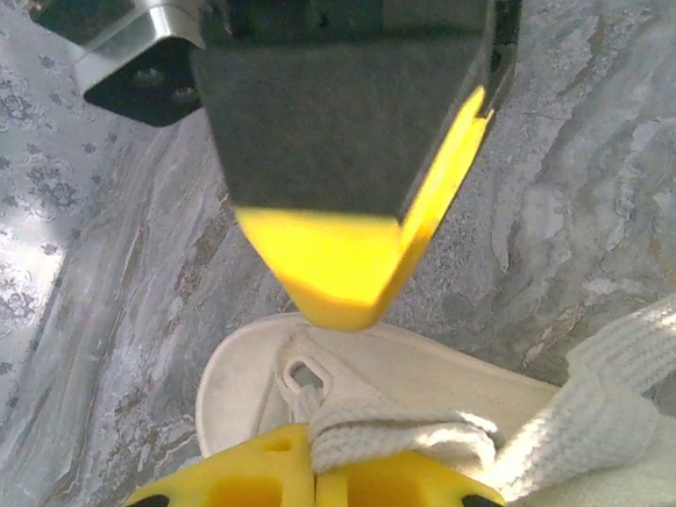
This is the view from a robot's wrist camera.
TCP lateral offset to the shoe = 5.2 cm right
